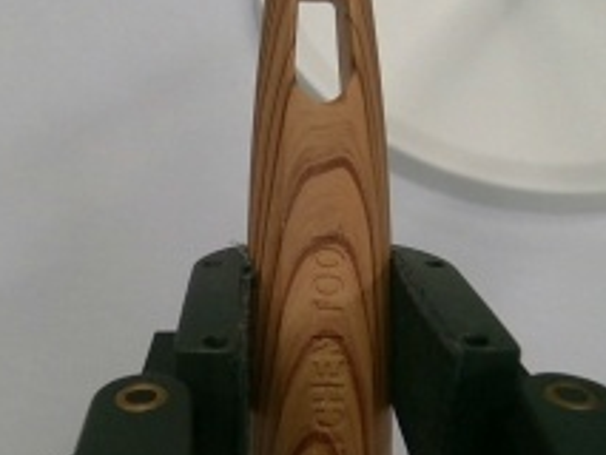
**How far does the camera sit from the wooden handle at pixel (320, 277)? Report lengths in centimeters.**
9.3 cm

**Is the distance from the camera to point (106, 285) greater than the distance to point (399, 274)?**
yes

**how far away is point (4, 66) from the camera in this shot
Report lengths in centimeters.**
22.6 cm

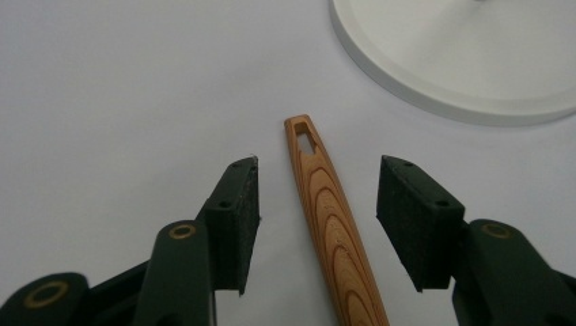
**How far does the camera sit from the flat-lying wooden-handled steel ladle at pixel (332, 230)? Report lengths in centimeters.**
13.7 cm

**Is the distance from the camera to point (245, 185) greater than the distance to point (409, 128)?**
no

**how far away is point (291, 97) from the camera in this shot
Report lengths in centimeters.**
18.9 cm

